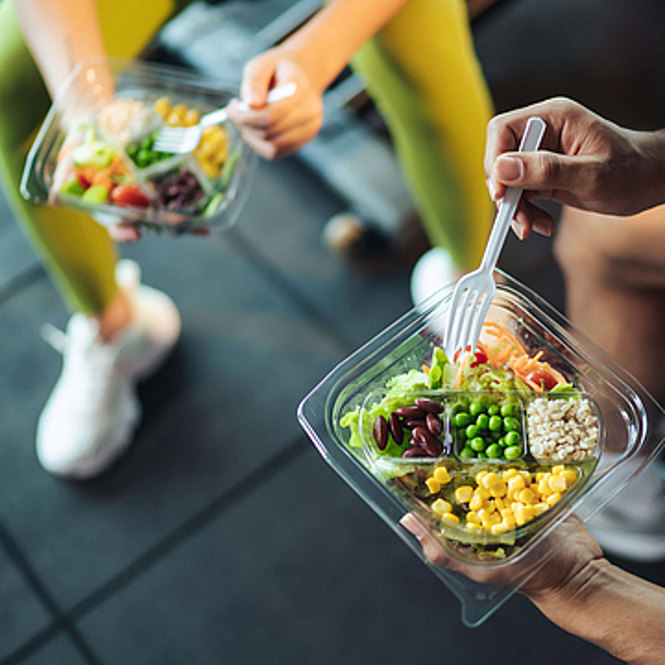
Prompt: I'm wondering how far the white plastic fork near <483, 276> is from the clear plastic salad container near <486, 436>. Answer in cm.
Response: 9.6 cm

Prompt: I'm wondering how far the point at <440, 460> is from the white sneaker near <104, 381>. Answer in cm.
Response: 57.6 cm

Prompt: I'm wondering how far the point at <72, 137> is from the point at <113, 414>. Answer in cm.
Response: 38.0 cm

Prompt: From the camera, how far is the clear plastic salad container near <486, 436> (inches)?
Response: 20.5 in

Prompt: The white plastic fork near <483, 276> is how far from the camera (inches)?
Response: 21.7 in

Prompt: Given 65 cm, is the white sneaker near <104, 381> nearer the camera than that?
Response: no

